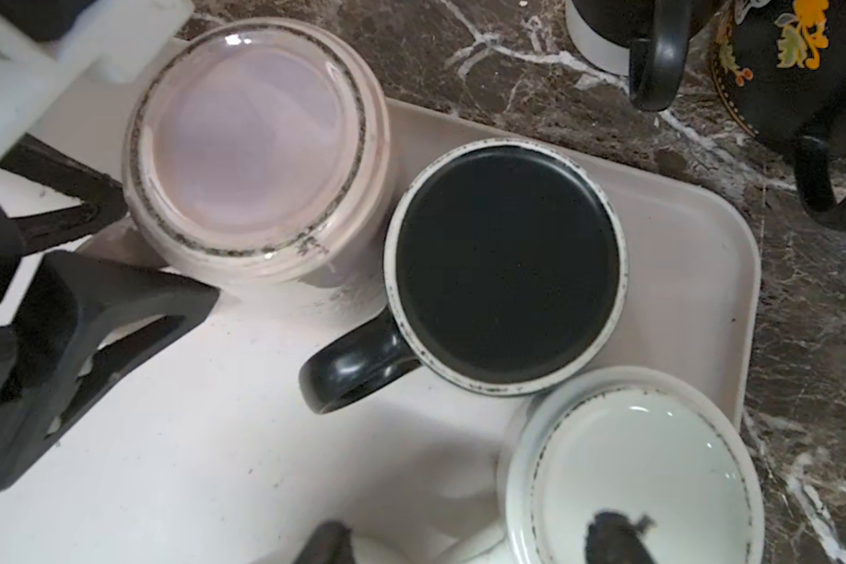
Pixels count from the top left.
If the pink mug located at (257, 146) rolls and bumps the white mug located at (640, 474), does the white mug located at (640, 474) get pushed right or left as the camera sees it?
Right
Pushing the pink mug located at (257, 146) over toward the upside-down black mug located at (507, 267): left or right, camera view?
Right
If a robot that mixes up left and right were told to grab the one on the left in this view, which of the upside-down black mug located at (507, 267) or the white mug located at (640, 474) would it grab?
The white mug
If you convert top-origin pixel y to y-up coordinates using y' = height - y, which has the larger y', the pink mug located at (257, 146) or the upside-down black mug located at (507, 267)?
The pink mug
